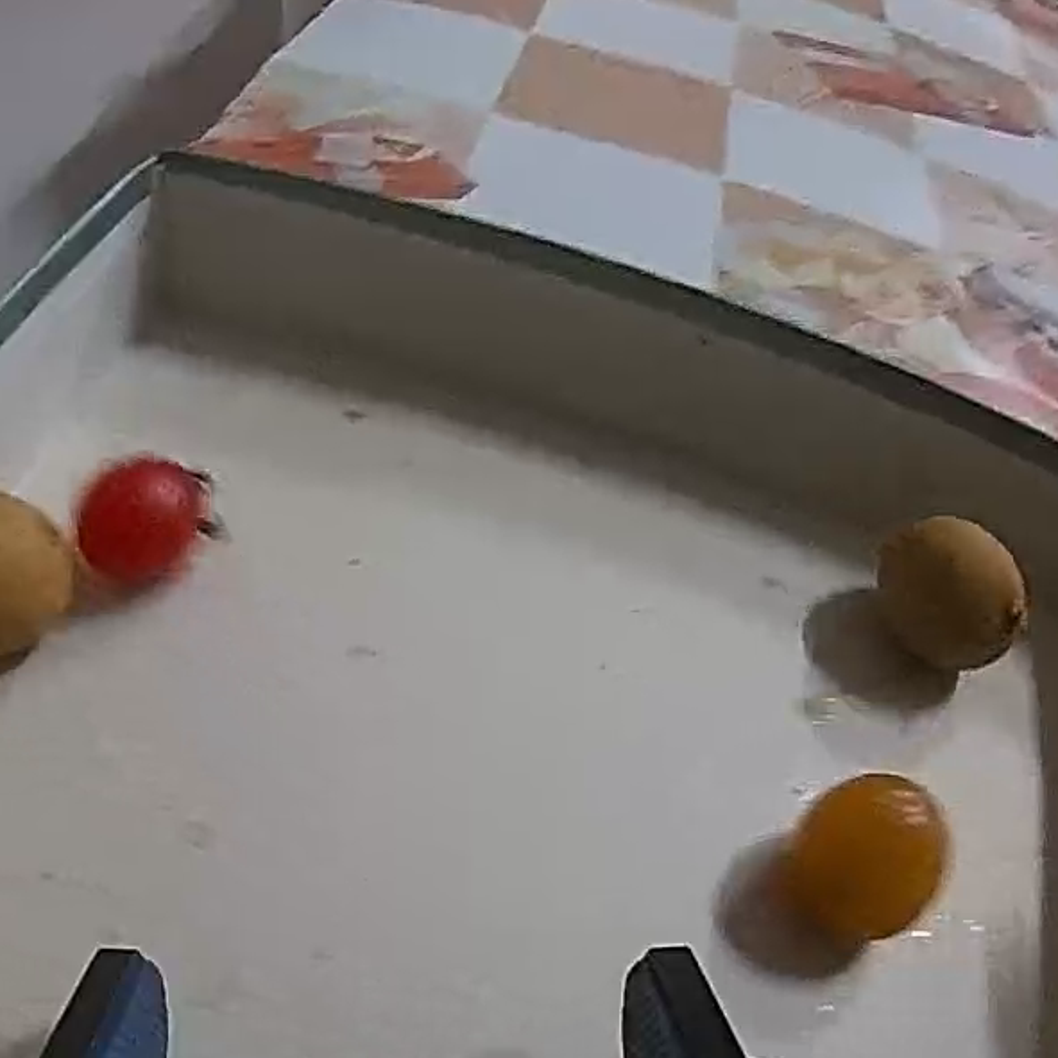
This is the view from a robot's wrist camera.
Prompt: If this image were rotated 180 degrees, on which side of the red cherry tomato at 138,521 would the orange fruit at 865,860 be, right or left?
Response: Left

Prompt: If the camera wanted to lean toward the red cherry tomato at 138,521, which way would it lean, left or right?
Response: Left

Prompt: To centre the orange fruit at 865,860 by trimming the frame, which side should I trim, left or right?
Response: Left

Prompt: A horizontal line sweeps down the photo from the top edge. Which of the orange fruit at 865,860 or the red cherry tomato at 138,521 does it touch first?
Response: The red cherry tomato

